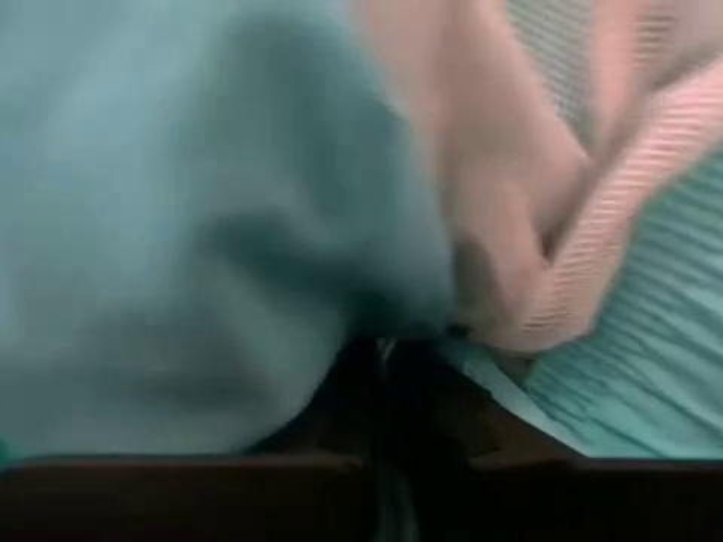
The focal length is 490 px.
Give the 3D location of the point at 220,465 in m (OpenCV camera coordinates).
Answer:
(-0.010, 0.014, 0.034)

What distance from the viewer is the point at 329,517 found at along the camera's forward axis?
35 millimetres

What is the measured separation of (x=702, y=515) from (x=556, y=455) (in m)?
0.022

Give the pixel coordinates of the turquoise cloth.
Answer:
(157, 271)

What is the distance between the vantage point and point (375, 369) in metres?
0.087

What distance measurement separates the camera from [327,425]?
0.065 metres

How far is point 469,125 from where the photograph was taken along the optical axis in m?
0.115

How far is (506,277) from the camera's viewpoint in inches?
4.30

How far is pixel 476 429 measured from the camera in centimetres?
6.5

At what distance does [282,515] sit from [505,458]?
1.24 inches

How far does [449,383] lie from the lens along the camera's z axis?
8.0cm

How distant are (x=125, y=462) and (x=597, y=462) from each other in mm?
34

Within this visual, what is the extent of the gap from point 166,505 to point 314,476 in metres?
0.011

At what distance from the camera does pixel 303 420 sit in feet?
0.216

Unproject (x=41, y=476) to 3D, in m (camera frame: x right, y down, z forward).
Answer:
(-0.022, 0.014, 0.033)
